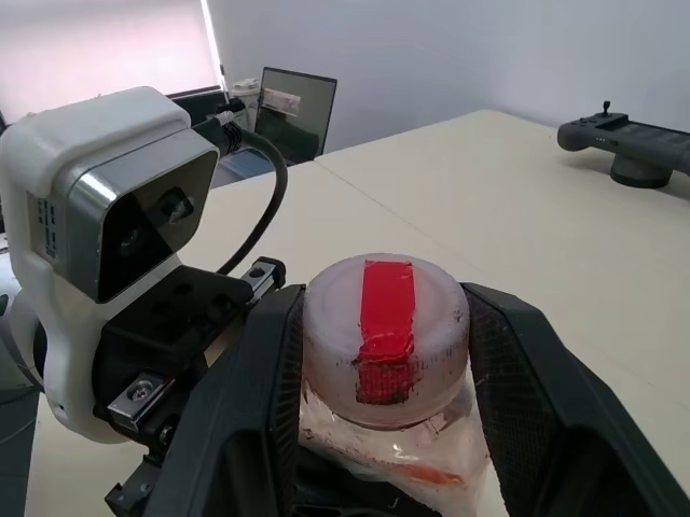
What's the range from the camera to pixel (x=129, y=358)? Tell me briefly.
The distance between the lens and pixel (x=129, y=358) is 13.0 centimeters.
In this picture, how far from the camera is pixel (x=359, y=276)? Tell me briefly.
In this image, the depth of pixel (x=359, y=276) is roughly 9.6 centimeters.
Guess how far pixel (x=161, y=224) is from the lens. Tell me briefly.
From the viewpoint of this photo, pixel (x=161, y=224) is 12.2 centimeters away.
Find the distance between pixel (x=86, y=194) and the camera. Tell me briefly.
Seen from the camera, pixel (x=86, y=194) lies at a depth of 9.5 centimeters.
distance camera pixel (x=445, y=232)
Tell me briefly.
Pixel (x=445, y=232) has a depth from the camera of 47.9 centimeters.
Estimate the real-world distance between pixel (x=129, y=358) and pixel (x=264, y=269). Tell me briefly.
The segment joining pixel (x=129, y=358) and pixel (x=264, y=269) has a length of 5.9 centimeters.
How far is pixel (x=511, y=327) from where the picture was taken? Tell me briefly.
The depth of pixel (x=511, y=327) is 7.3 centimeters.
